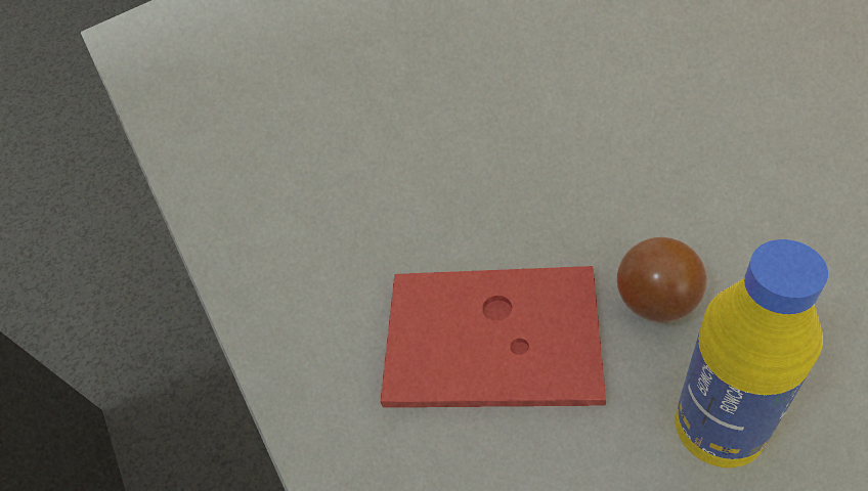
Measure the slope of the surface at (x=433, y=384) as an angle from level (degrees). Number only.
0
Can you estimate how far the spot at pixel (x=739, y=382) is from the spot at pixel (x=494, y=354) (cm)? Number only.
17
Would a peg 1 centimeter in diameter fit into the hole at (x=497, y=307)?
yes
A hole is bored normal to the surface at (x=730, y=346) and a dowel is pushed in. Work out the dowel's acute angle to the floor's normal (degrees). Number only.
68
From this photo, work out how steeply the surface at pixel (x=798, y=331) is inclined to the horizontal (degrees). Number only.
68
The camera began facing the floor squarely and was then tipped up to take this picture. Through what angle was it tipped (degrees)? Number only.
38
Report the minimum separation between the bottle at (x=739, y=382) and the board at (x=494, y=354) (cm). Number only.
4
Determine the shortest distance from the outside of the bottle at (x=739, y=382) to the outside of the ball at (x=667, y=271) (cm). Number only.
4
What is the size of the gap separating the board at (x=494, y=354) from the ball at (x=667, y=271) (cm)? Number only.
2
